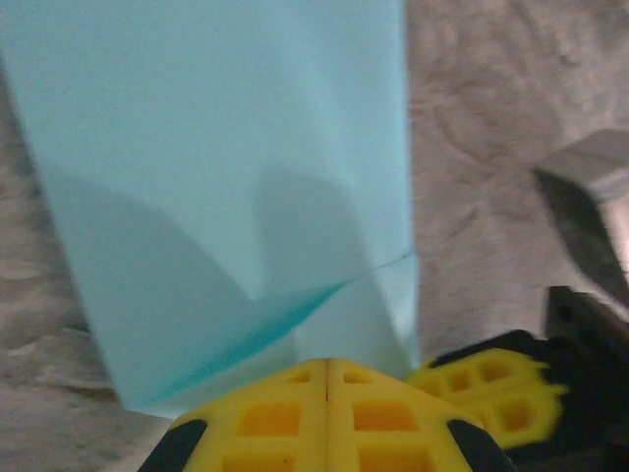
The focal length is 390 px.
**Question:** How far off is the surface at [162, 125] from whoever took this picture? (Unit: millimeters) Roughly is fine. Reply in plain English.
**Answer:** Along the camera's viewing axis, the surface at [162, 125] is 80 millimeters out.

**Question:** How much distance separates the camera from the surface at [298, 282]? (Unit: millimeters) Roughly is fine. Reply in plain English.
**Answer:** From where the picture was taken, the surface at [298, 282] is about 108 millimeters away.

**Question:** what depth is the surface at [134, 357] at
(Unit: millimeters) Roughly is fine. Reply in plain English.
**Answer:** From the viewpoint of this photo, the surface at [134, 357] is 82 millimeters away.

